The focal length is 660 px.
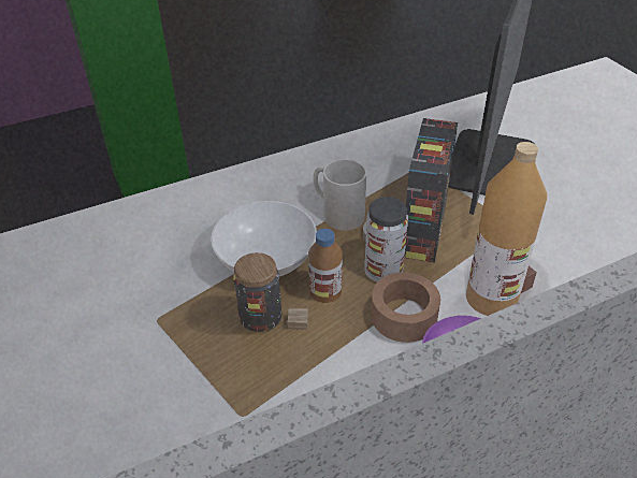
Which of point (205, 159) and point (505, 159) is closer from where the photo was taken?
point (505, 159)

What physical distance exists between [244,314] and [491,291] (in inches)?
15.73

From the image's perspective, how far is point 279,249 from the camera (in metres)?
1.223

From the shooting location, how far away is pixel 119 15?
2029 mm

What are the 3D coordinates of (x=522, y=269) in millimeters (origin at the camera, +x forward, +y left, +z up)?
(1036, -320, -47)

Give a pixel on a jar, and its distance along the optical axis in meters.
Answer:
[258,291], 1.014 meters

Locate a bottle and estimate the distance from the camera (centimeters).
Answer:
(324, 268), 107.3 centimeters

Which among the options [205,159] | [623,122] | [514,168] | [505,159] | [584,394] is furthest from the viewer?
[205,159]

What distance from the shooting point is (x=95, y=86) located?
2.133 metres

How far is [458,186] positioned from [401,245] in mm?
305

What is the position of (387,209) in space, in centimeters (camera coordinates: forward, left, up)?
(107.8, -11.2, 4.7)

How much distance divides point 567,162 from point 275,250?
2.203 ft

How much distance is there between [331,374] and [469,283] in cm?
28.2

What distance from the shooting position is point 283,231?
1.246 m

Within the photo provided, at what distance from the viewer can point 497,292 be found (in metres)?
1.064

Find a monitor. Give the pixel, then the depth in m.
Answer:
(504, 142), 1.456 m

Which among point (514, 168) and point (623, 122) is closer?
point (514, 168)

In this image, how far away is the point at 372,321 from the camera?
1097 mm

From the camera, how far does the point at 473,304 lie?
1113mm

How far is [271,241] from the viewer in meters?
1.240
